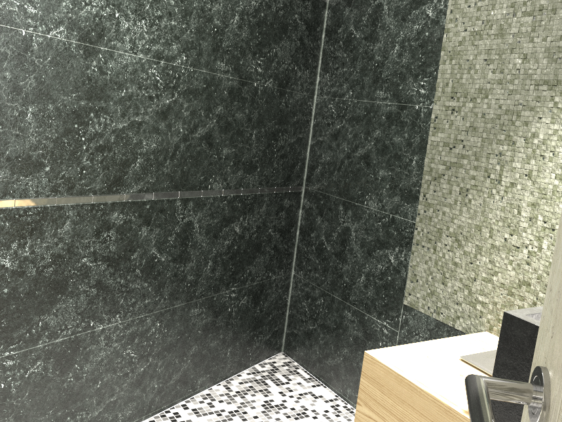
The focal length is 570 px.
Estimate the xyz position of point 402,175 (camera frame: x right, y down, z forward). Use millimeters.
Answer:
(593, -176, 2758)

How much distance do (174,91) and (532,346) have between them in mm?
1818

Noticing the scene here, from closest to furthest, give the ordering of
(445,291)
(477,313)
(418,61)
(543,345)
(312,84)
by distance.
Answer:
(543,345) → (477,313) → (445,291) → (418,61) → (312,84)

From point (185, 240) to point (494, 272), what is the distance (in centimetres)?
142

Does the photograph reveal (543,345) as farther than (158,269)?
No

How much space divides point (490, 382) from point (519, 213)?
1714 millimetres

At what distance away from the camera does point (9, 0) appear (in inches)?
76.8

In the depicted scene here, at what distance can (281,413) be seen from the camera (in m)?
2.95

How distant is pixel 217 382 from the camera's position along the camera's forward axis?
322 centimetres

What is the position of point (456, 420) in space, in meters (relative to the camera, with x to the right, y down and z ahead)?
(0.49, 0.60, 1.57)

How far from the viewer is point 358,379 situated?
9.91ft

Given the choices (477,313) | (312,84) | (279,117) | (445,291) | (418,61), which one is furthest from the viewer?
(312,84)

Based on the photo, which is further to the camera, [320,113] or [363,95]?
[320,113]

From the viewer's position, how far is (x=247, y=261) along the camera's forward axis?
3.23 m

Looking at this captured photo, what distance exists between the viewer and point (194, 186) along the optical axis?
2.78 meters

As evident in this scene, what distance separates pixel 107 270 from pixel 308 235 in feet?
4.41

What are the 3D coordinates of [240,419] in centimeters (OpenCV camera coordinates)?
(-19, 102, 287)

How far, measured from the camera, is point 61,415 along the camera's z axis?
2425 millimetres

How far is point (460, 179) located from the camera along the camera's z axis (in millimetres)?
2417

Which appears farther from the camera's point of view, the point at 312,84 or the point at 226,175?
the point at 312,84

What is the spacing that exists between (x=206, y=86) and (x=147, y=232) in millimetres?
704

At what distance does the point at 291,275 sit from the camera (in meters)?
3.64

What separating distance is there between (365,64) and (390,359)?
67.9 inches
